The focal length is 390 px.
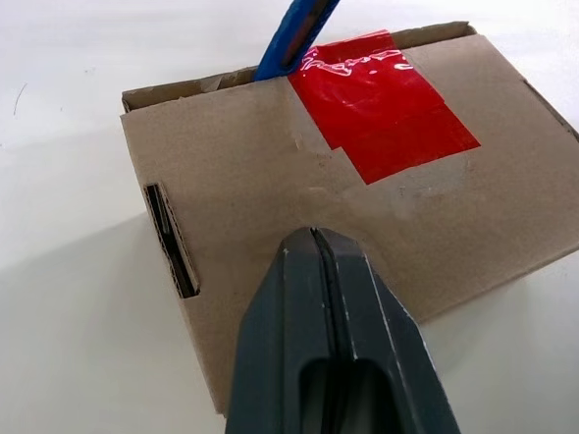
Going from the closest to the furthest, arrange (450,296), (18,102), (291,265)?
(291,265), (450,296), (18,102)

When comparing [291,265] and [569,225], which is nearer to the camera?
[291,265]

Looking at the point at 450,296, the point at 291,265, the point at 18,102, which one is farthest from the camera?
the point at 18,102

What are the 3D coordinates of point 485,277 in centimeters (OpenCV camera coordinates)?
(5.2, 1.6, 10.3)

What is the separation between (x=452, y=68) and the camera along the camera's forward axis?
142mm

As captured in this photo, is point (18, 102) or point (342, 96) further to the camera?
point (18, 102)

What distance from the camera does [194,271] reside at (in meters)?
0.097

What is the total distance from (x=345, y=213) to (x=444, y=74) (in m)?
0.072

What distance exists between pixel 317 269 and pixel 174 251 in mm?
46

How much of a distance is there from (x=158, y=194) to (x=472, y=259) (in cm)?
8.8

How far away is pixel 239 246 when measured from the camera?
0.102 meters

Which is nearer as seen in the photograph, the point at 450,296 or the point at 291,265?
the point at 291,265

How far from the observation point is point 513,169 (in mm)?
122

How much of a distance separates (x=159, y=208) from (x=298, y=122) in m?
0.050

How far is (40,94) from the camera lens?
193 mm

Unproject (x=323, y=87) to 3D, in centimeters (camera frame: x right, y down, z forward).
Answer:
(1.1, -4.4, 13.0)

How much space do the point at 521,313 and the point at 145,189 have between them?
14.4 centimetres

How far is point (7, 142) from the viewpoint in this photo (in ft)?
0.585

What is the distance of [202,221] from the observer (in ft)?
0.341

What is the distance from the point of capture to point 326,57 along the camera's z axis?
0.136m

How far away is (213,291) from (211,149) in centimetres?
4.3

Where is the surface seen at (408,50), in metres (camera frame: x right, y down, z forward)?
(0.045, -0.063, 0.144)

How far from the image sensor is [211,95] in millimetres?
123
